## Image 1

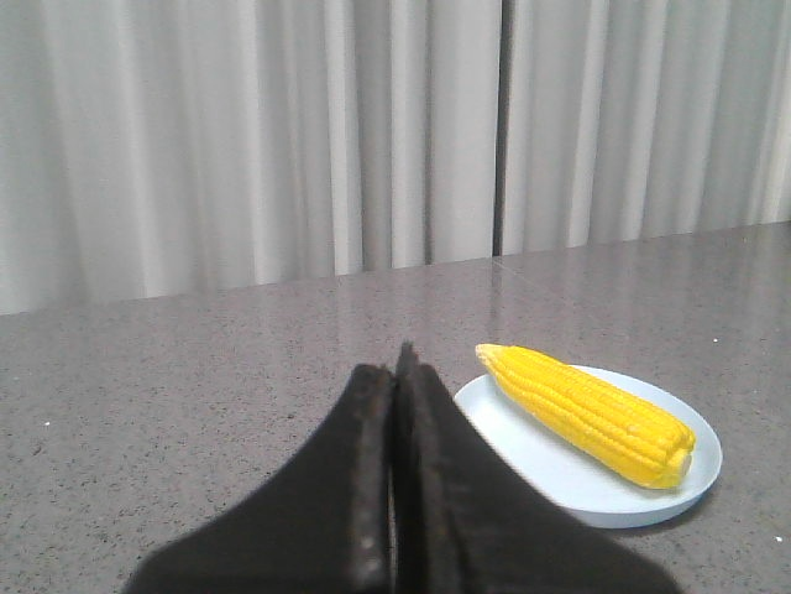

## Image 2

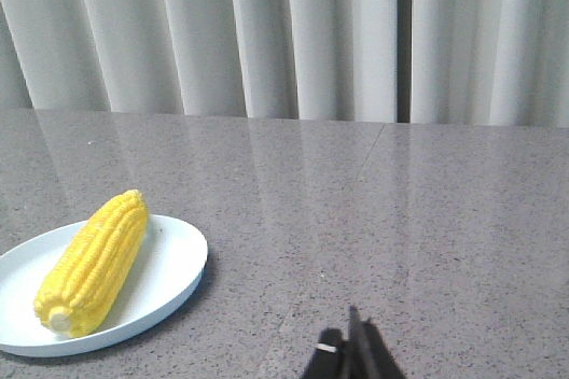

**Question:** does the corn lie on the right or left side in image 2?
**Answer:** left

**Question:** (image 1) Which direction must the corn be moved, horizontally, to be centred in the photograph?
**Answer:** left

